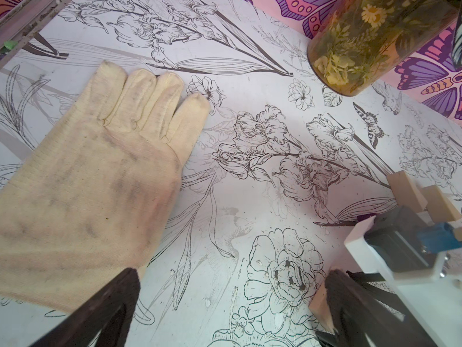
Query: Approach-axis distance from fingertips to the beige glove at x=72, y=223, please. Use inches.
Result: 2.8
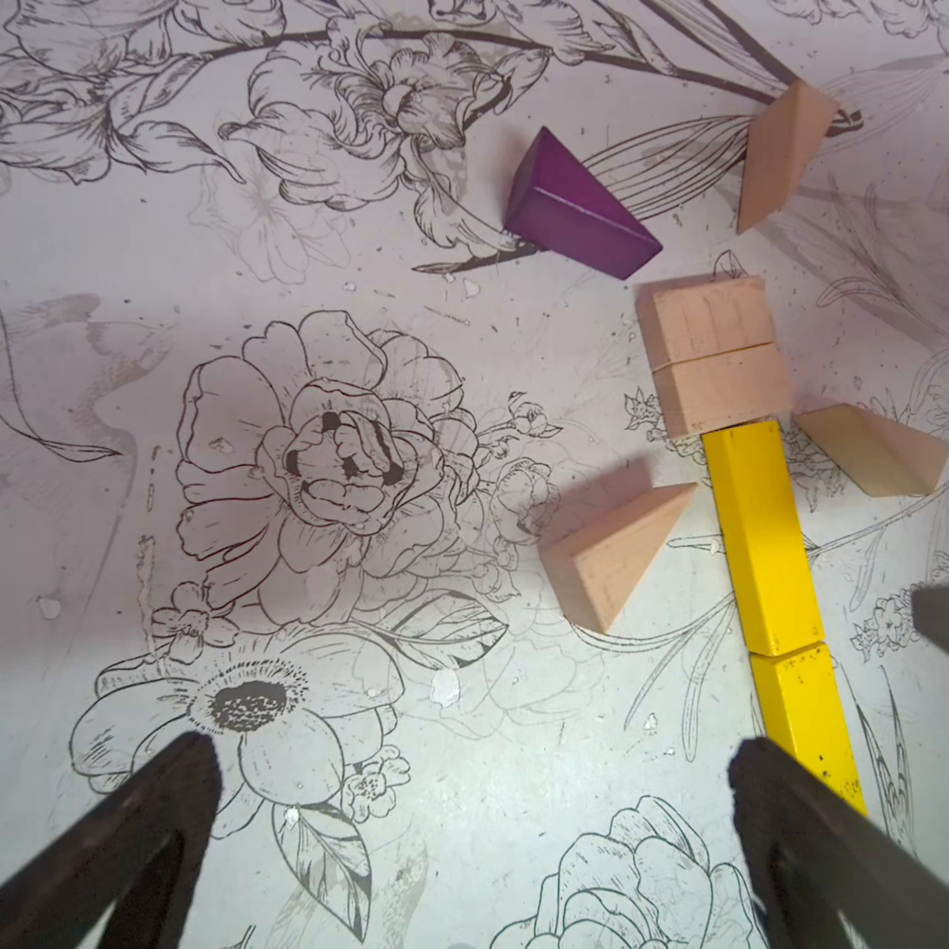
Query: Approach-axis distance from fingertips to the pale wooden block at x=890, y=456, please. Use inches.
Result: 6.0
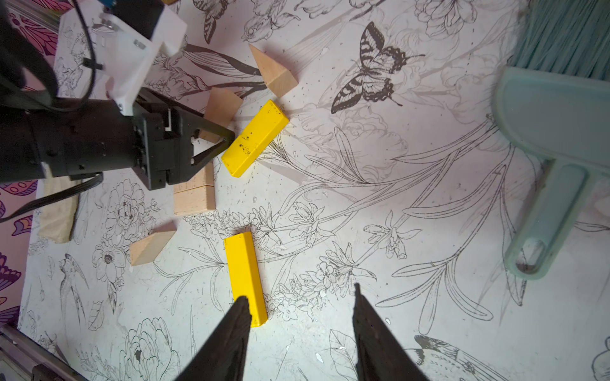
Query: Approach-axis distance from fingertips to the yellow bar at x=244, y=275, please. Use inches.
Result: 4.1
